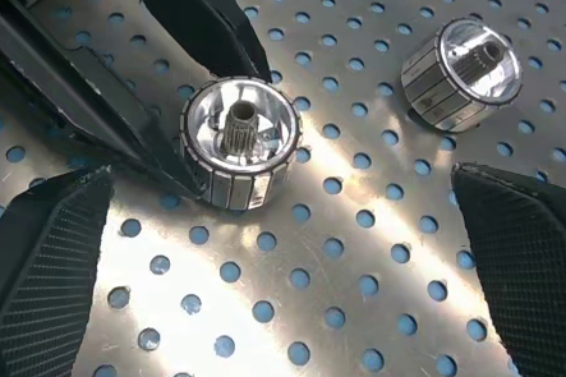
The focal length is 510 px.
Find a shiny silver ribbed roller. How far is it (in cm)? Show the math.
Location: (463, 76)
Endpoints: (420, 114), (505, 40)
Apparent span = sqrt((505 - 420)^2 + (114 - 40)^2) = 113 px
Real span: about 4.1 cm
Distance = focal length * real span / apparent span = 510 * 4.1 / 113 = 18.5 cm
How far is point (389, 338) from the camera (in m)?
0.160
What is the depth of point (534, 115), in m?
0.209
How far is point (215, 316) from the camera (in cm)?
15.8
